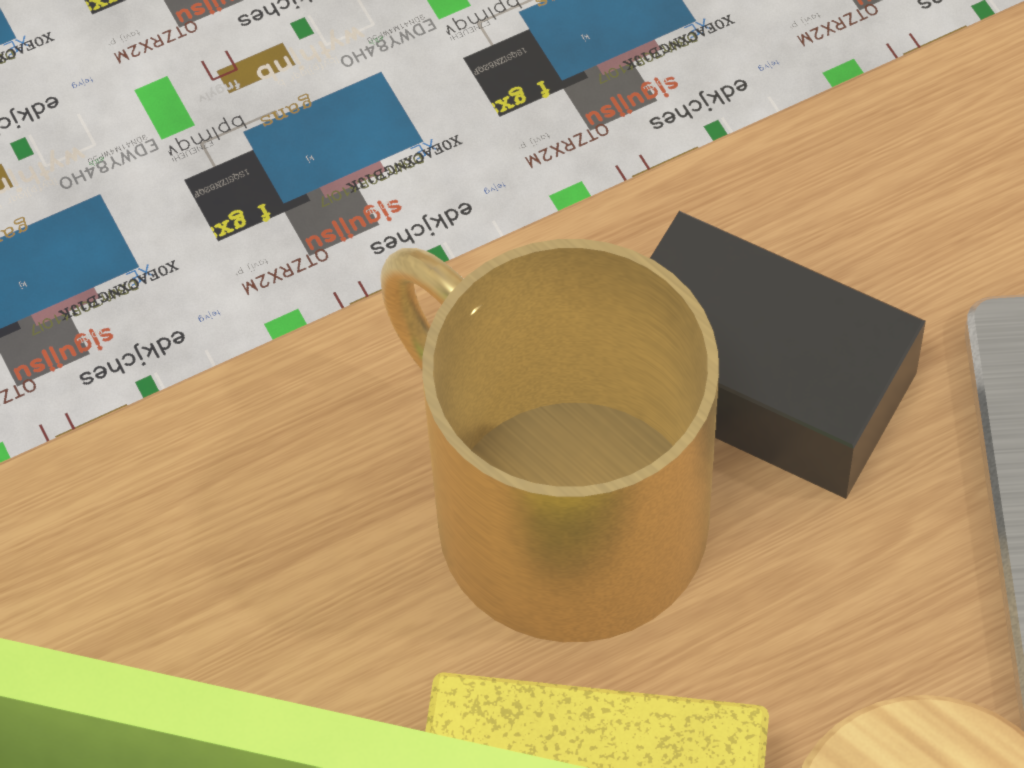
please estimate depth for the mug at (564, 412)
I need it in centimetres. 95.0 centimeters.
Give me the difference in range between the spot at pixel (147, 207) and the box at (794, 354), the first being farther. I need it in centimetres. 81.3 centimeters.
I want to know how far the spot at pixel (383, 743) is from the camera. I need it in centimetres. 66.5 centimeters.
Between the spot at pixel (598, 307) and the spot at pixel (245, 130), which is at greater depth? The spot at pixel (245, 130).
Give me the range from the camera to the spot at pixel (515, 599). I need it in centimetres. 89.9 centimeters.
